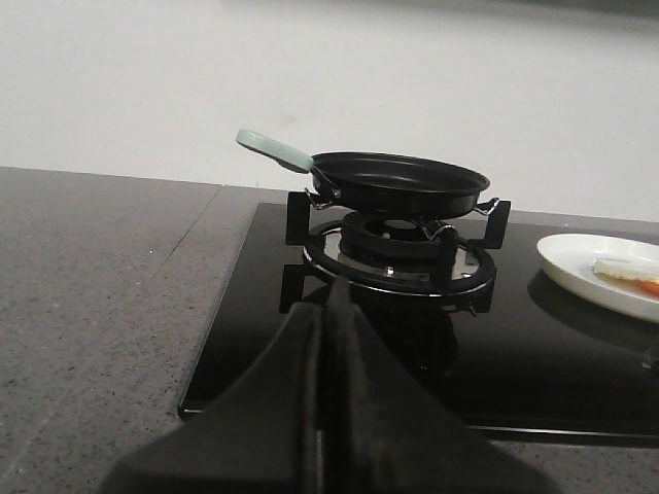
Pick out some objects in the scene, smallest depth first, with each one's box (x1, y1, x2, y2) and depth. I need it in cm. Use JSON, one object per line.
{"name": "black frying pan", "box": [237, 130, 489, 219], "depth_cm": 46.9}
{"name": "food piece", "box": [593, 258, 659, 296], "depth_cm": 47.1}
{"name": "white plate", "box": [537, 234, 659, 322], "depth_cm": 51.1}

